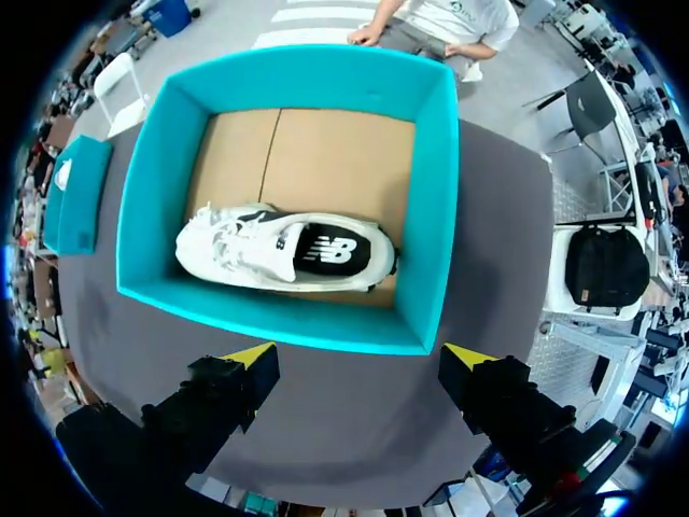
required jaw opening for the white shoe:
7.3 cm
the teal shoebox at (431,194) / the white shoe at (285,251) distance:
15.0 cm
